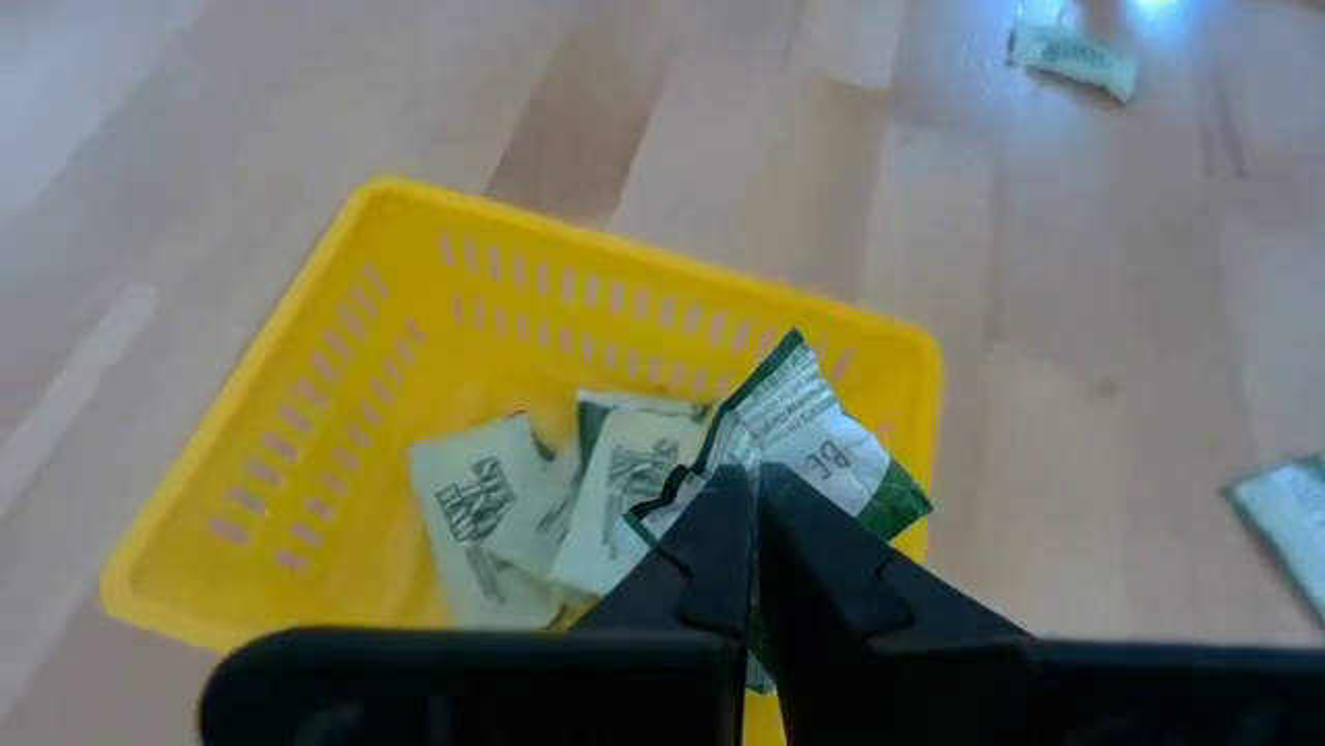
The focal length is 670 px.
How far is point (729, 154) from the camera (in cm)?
26.4
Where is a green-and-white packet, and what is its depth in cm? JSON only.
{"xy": [477, 469], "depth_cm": 18.6}
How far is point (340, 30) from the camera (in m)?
0.276
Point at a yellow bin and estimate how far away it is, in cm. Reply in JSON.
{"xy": [462, 309], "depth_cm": 19.9}
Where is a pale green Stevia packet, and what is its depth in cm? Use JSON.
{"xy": [1046, 48], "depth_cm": 31.2}
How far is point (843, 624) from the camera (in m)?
0.063
